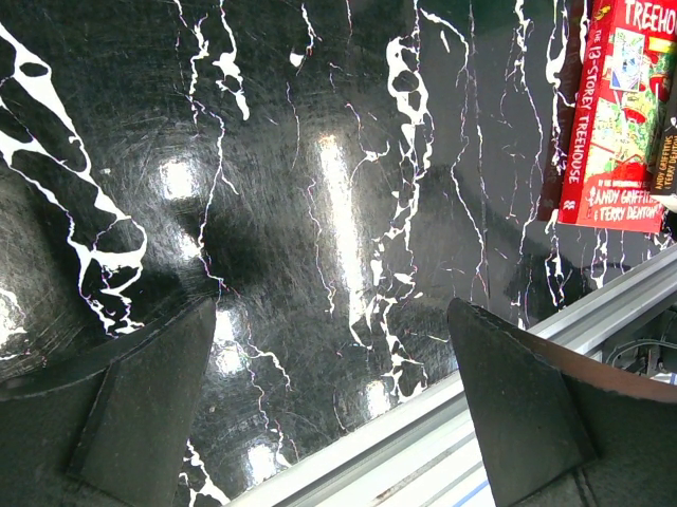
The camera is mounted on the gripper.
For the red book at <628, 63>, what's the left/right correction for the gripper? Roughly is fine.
20 cm right
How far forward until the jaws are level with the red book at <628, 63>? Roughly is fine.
21 cm
